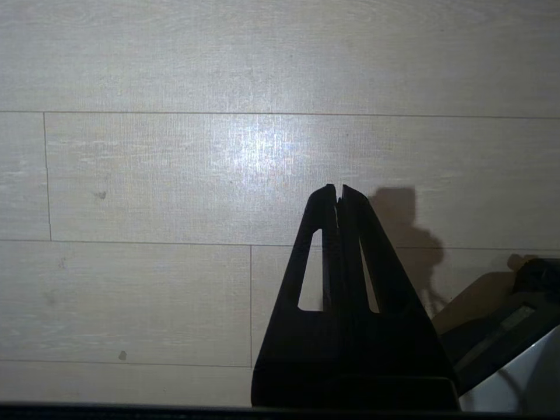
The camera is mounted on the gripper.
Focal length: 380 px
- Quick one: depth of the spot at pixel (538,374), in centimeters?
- 32.0 cm
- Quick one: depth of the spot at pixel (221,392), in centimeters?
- 60.4 cm
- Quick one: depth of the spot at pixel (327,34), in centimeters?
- 53.9 cm
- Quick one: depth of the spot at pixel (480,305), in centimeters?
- 55.9 cm
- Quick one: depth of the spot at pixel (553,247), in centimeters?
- 54.2 cm
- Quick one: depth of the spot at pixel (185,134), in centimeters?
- 57.1 cm
